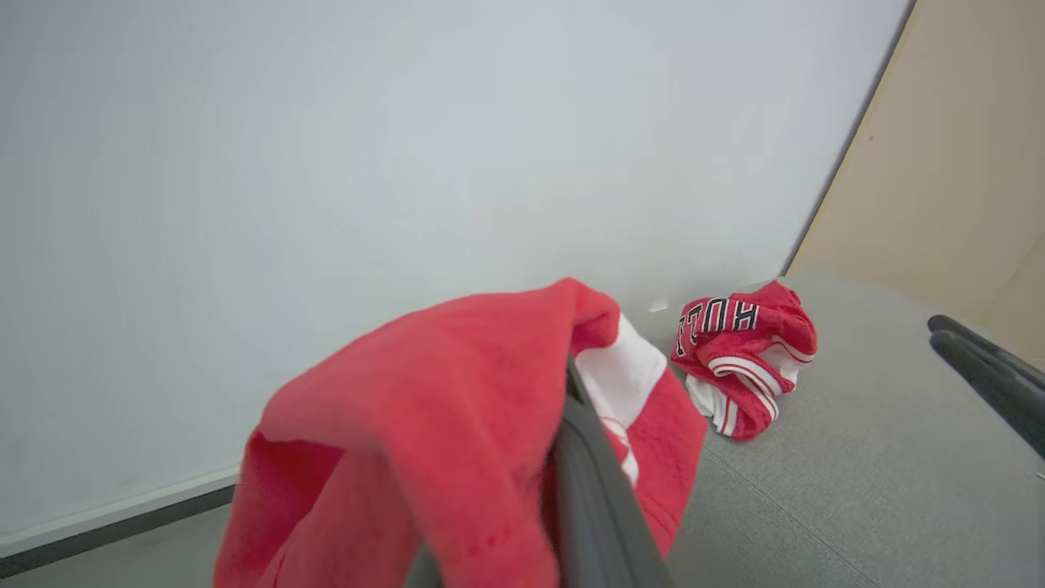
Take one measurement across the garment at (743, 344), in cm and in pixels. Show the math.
Real size ≈ 14.6 cm
Edges: (719, 298), (779, 413)
Size in pixels = √((779 − 719)² + (413 − 298)²) = 130 px
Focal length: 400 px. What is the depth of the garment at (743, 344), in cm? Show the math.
Depth = focal length × real size / size in pixels = 400 × 14.6 / 130 = 44.9 cm
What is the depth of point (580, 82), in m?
0.63
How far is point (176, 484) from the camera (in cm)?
55.3
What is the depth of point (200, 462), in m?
0.56
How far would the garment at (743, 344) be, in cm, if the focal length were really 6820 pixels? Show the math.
Depth = focal length × real size / size in pixels = 6820 × 14.6 / 130 = 765.9 cm
